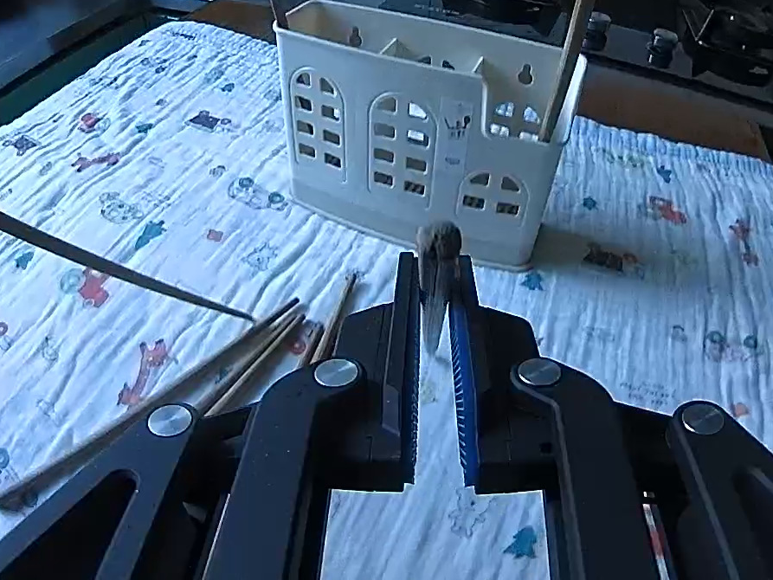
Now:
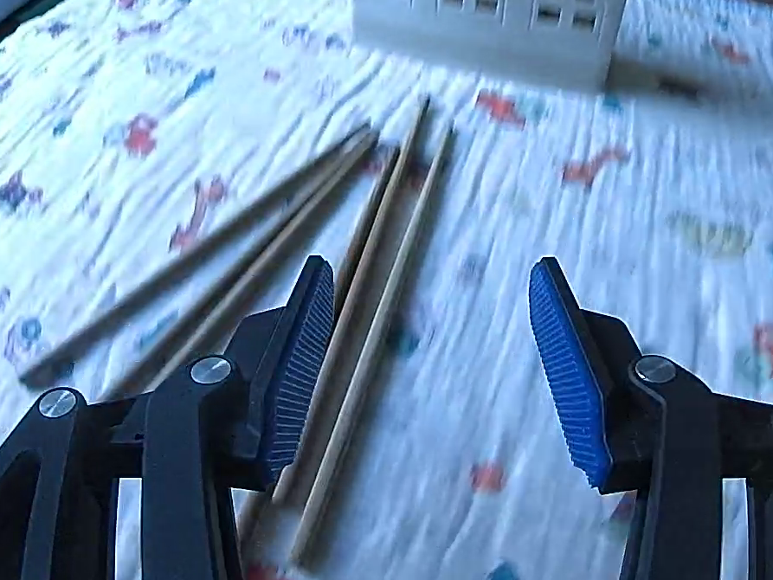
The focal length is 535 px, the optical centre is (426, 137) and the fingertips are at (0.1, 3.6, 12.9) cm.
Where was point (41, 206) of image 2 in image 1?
[5, 341]
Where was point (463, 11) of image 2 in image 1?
[393, 192]
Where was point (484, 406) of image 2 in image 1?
[376, 571]
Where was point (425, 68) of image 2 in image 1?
[357, 240]
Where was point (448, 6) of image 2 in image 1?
[379, 186]
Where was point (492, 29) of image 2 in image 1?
[419, 210]
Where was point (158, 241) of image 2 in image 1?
[108, 394]
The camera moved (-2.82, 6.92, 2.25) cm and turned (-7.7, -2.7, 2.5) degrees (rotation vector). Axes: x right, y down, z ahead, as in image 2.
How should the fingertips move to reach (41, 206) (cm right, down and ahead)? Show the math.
In image 1: (5, 341)
Lens distortion: too large to triangulate
Depth by eye: about 25.7 cm
Right of the camera: about -23.0 cm
Down from the camera: about 4.1 cm
Offset = (right, down, depth) - fingertips = (-23.0, 4.1, 25.7) - (0.1, 3.6, 12.9) = (-23.1, 0.5, 12.8) cm
Between the fingers? no
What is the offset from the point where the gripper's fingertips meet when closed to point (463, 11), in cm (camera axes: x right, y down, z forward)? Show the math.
In image 1: (393, 192)
Lens distortion: small
Without the rotation = (393, 192) rotated by (7.7, 2.7, -2.5) degrees = (419, 121)
Parallax in y = 121 - 11 = 110 px
Pixels from centre = 121 - 137 = -16 px
Depth = (focal length * move down - pixels from centre * move ahead) / parallax = (535 * 6.92 - (-16) * 2.25) / 110 = (3702.2 - (-36)) / 110 = 3738.2 / 110 = 34.0 cm
Right of the camera: about 2.4 cm
Down from the camera: about -8.2 cm
Offset = (right, down, depth) - fingertips = (2.4, -8.2, 34.0) - (0.1, 3.6, 12.9) = (2.3, -11.8, 21.1) cm
Between the fingers? no
